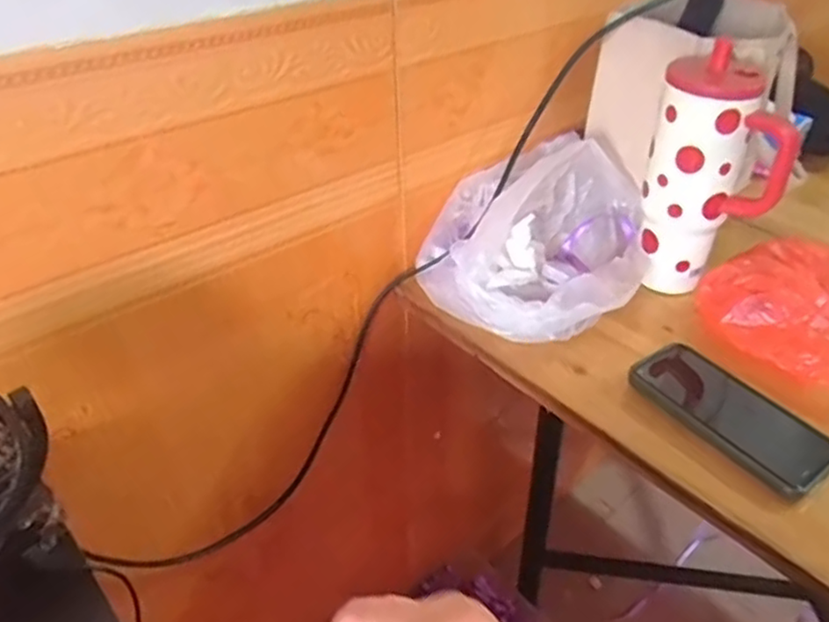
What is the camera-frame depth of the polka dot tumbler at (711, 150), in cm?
63.3
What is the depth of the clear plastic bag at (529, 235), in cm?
68.0
